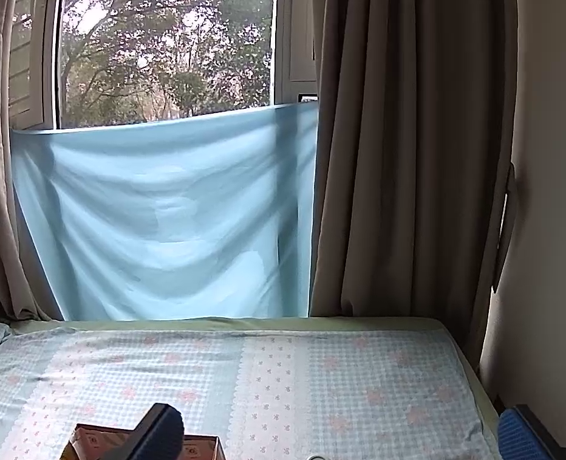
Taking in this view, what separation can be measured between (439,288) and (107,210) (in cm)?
101.2

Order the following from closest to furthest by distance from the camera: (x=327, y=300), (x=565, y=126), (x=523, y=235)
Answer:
(x=565, y=126) < (x=523, y=235) < (x=327, y=300)

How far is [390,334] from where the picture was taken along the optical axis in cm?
100.2

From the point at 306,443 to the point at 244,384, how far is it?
21.1 cm

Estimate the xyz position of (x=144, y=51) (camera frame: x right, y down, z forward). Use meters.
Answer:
(-0.415, -0.530, 0.959)

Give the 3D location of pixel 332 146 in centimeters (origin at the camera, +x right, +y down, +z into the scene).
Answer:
(11.6, -20.8, 90.3)

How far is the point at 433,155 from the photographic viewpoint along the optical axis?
2.892ft

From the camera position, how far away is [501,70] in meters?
0.789

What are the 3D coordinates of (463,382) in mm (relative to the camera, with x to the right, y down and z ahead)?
(441, 368, 786)

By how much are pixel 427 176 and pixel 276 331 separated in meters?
0.575

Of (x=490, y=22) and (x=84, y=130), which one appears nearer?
(x=490, y=22)

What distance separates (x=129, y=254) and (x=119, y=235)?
67 mm

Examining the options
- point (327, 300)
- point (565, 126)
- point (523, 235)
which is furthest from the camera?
point (327, 300)

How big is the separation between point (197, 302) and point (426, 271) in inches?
27.56

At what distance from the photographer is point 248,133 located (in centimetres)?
102.4

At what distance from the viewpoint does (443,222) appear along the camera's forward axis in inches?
37.97

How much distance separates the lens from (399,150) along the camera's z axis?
34.75 inches

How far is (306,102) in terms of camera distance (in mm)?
1009

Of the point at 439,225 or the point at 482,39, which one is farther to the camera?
the point at 439,225

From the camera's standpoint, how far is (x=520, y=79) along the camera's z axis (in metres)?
0.818

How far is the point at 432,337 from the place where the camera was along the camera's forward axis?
3.183ft

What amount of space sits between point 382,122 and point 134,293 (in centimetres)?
87.5
